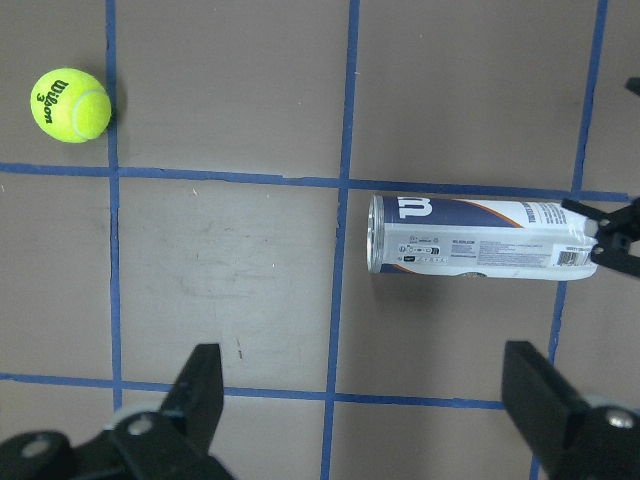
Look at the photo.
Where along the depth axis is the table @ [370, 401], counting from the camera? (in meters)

0.518 m

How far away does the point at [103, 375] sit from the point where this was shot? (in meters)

0.517 m

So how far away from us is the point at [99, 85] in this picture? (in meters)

0.438 m

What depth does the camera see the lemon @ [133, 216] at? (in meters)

Can't see any lemon

